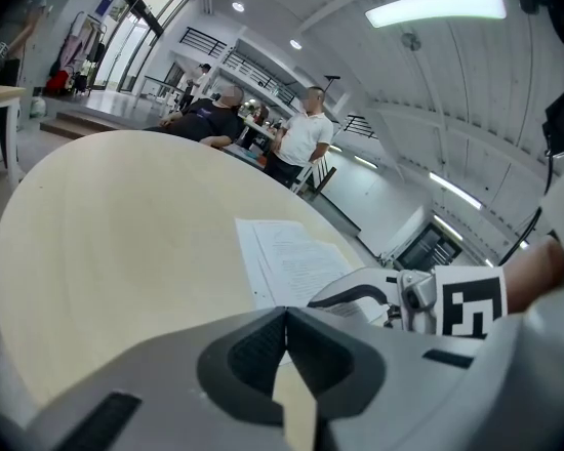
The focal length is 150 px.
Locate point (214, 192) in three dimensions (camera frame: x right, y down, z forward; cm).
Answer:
(-16.6, -8.3, 36.3)

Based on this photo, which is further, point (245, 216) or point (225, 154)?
point (225, 154)

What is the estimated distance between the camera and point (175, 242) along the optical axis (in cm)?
18.9

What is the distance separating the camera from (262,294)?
0.658 ft

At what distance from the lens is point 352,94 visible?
2.22m

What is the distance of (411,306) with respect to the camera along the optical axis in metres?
0.11

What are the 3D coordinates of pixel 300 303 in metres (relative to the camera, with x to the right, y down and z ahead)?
(0.029, 0.122, 0.222)

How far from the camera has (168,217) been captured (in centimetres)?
21.3

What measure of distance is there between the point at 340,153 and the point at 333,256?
6927mm

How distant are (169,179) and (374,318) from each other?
0.55 meters

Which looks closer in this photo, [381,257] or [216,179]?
[216,179]

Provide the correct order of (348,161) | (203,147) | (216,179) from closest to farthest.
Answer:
(216,179), (203,147), (348,161)

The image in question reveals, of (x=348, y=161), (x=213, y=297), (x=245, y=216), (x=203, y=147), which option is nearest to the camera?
(x=213, y=297)

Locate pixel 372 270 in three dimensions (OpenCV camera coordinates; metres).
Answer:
(0.110, 0.054, 0.166)

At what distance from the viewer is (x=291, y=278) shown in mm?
263

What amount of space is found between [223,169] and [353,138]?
595.5 centimetres

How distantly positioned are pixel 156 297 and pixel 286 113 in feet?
8.06

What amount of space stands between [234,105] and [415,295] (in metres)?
1.88

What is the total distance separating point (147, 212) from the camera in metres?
0.19

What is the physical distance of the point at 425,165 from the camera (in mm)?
2853

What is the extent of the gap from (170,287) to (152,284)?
20 mm

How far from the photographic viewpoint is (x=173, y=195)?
0.26 metres

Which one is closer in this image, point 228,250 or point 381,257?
point 228,250
